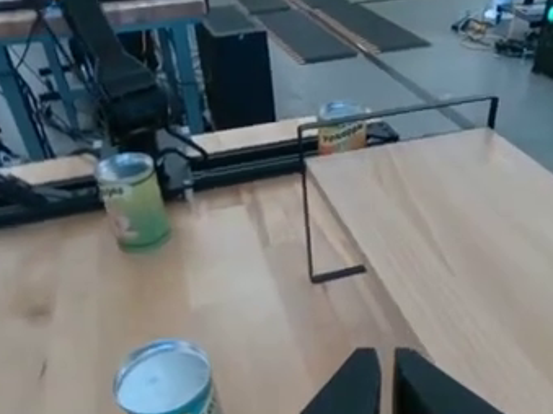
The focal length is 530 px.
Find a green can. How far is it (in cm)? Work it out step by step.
Position in the image: (126, 176)
Edge pixels: (120, 153), (144, 248)
Apparent size = √((144 - 120)² + (248 - 153)²) = 98 px
Real size ≈ 11.4 cm
Distance = focal length · real size / apparent size = 530 · 11.4 / 98 = 61.7 cm
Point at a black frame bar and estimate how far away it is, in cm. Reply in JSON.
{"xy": [318, 277], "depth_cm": 59.4}
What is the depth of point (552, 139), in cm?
287.8
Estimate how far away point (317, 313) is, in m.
0.551
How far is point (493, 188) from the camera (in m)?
0.447
